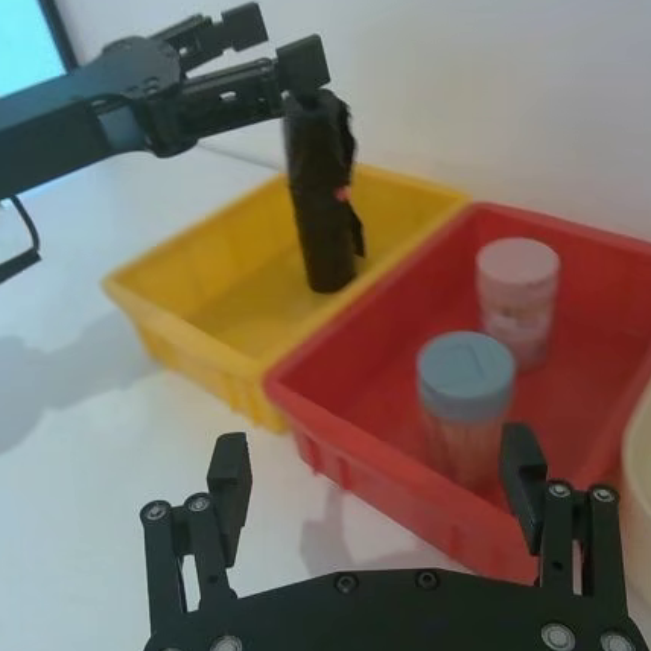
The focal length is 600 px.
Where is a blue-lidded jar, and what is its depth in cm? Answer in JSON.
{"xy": [467, 371], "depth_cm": 30.3}
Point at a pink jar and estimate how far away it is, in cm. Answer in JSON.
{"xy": [514, 266], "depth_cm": 36.7}
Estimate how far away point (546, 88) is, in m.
0.45
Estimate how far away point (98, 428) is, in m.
0.41
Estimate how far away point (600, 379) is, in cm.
39.6
